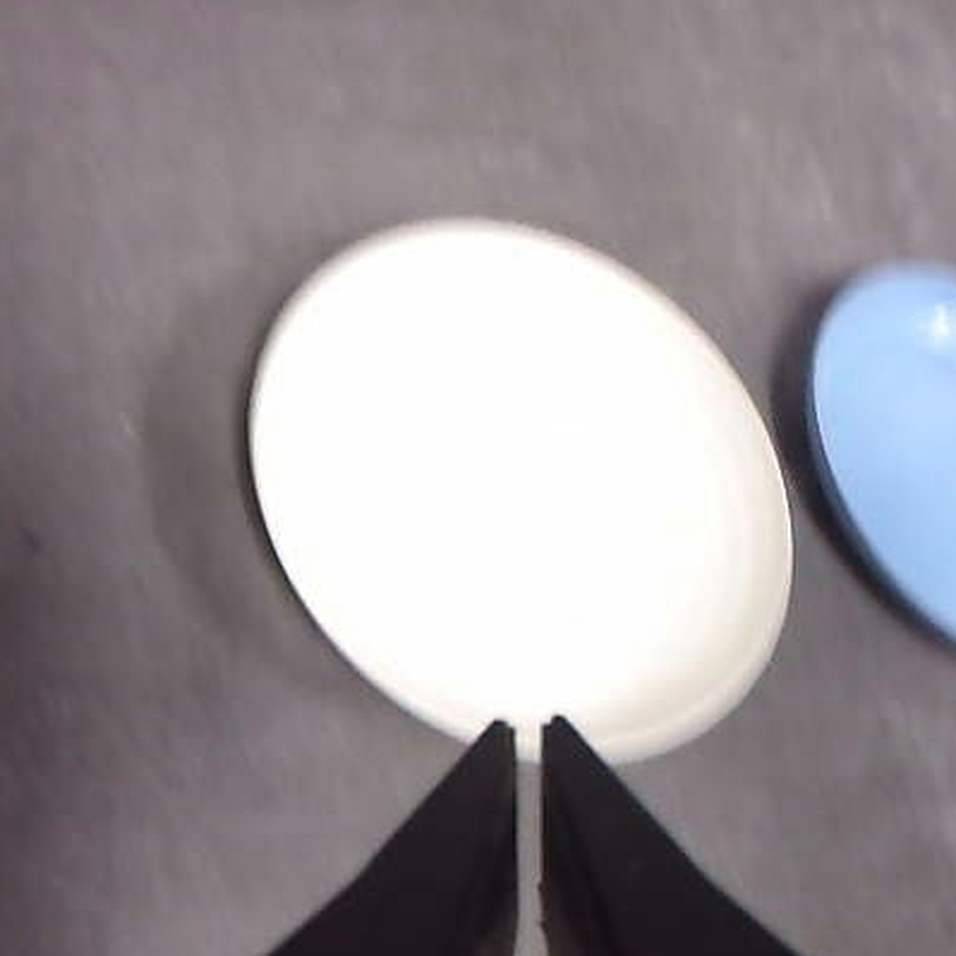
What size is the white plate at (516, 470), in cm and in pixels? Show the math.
True size ≈ 20.3 cm
Opposite edges: (309, 279), (734, 704)
Apparent size = sqrt((734 - 309)^2 + (704 - 279)^2) = 601 px
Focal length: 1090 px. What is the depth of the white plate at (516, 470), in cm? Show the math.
Depth = focal length * true size / apparent size = 1090 * 20.3 / 601 = 36.8 cm
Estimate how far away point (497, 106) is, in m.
0.472
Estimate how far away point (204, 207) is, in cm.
38.7
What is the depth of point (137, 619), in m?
0.317
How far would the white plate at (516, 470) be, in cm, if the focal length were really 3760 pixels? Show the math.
Depth = focal length * true size / apparent size = 3760 * 20.3 / 601 = 127.0 cm
